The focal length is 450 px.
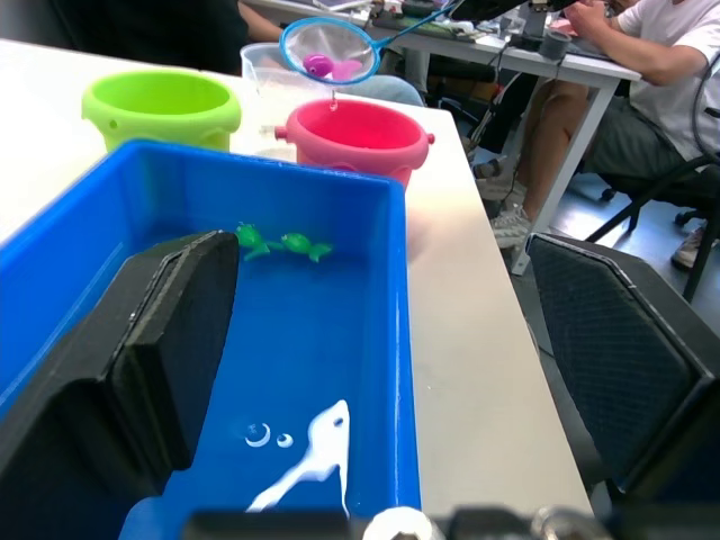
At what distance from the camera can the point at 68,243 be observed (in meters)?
0.25

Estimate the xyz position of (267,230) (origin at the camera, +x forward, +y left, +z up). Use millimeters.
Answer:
(344, 73, 29)

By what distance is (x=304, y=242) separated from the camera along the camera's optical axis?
344mm

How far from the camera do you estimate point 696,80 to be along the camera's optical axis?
1098 millimetres

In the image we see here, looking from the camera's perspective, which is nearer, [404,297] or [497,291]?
[404,297]

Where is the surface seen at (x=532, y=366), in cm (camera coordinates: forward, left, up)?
(30.5, -11.7, -6.8)

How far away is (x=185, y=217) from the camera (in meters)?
0.34

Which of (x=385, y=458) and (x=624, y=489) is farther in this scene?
(x=385, y=458)

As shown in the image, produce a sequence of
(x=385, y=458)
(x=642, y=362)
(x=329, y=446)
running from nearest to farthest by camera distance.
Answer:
(x=642, y=362) → (x=385, y=458) → (x=329, y=446)

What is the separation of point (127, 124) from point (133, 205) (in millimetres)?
65

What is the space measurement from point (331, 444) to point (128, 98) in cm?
34.9

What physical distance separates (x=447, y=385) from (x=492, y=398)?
2.9cm

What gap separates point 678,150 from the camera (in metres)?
1.18

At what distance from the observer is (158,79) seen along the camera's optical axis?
1.350 ft

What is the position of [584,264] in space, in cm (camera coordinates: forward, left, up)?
(7.7, -3.9, 0.0)

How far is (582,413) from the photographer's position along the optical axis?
80mm

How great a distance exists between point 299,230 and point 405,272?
125 mm

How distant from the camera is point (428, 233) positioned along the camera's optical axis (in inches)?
16.75

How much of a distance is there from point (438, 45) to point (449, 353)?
1003 millimetres

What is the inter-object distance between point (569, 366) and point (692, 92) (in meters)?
1.38

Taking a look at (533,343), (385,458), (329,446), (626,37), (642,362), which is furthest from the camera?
(626,37)

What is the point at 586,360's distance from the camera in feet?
0.25

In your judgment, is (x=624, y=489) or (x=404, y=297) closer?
(x=624, y=489)
